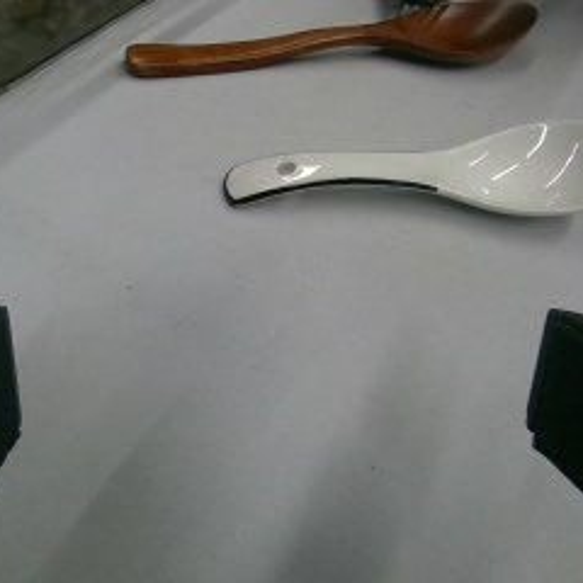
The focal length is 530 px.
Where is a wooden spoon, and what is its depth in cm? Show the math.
Position in the image: (460, 32)
Opposite edges: (126, 54), (529, 29)
Size in the image = √((529 - 126)² + (54 - 29)²) = 404 px
Actual size ≈ 17.2 cm
Distance = focal length · actual size / size in the image = 530 · 17.2 / 404 = 22.6 cm
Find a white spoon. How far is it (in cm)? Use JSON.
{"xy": [550, 168], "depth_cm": 17.9}
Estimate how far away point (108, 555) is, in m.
0.112
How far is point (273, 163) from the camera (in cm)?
17.4
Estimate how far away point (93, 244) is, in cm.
16.2
